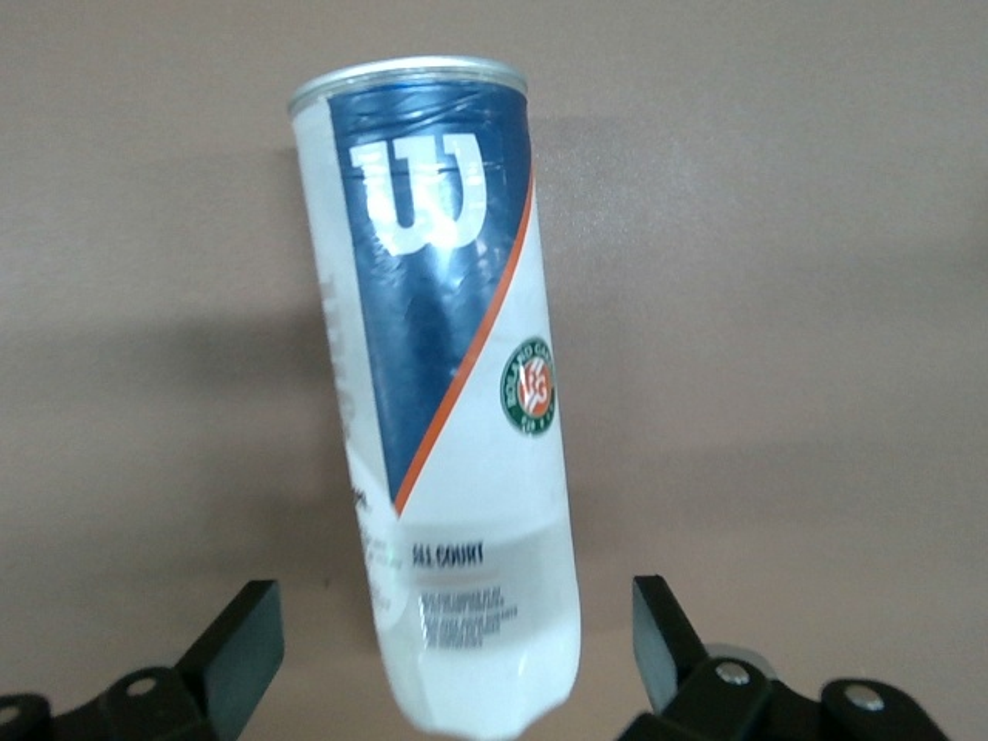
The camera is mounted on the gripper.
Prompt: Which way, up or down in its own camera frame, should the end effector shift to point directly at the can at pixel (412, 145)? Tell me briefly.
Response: Up, in its own frame.

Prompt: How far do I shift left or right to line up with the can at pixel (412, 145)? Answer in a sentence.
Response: It comes to 1.2 cm left.

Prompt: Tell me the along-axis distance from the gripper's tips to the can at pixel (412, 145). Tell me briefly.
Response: About 0.9 cm, forward only.

